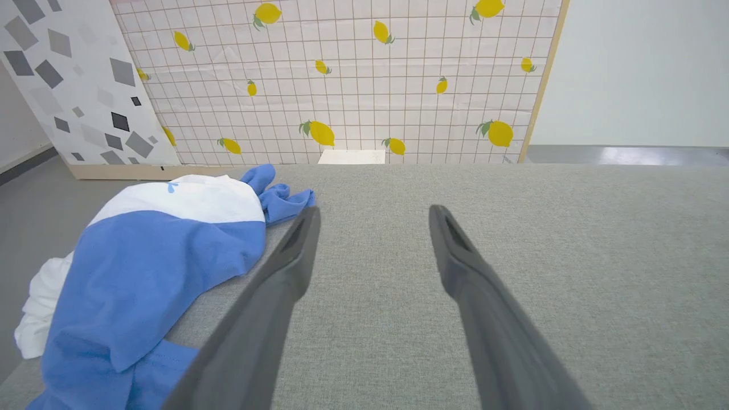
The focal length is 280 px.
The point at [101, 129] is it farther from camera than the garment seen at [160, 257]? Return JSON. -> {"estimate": true}
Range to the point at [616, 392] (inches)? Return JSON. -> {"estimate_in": 7.0}
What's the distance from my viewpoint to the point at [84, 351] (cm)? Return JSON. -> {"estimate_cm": 19.1}
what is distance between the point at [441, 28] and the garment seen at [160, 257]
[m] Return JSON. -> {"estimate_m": 0.824}
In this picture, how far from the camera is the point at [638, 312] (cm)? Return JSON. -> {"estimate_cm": 22.0}
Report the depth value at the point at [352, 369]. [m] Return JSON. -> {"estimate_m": 0.205}
